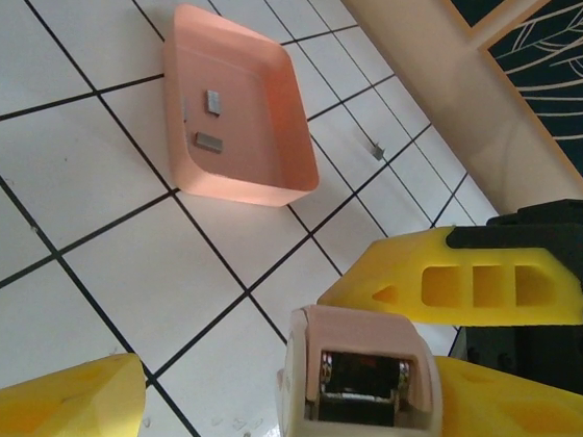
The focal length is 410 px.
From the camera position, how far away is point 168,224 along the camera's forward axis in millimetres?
312

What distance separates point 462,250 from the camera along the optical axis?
0.108m

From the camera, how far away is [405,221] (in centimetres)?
51.3

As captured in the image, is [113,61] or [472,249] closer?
[472,249]

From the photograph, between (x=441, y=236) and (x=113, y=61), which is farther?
(x=113, y=61)

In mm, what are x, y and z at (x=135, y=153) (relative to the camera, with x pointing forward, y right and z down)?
(321, -123, -51)

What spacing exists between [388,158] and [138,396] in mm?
505

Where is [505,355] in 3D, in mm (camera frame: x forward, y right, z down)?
(150, 77, 49)

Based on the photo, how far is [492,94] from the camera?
680 mm

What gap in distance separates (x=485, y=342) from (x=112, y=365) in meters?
0.133

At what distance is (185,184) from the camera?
0.321m

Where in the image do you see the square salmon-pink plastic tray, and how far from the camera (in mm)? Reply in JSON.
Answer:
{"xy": [292, 145], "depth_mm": 406}

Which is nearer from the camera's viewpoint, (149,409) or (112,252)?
(149,409)

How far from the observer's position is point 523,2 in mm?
611

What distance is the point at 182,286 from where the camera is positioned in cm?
29.7

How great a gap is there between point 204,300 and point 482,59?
0.604 meters

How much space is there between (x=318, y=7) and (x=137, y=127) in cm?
40.6

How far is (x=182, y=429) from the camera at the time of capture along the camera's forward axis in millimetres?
255
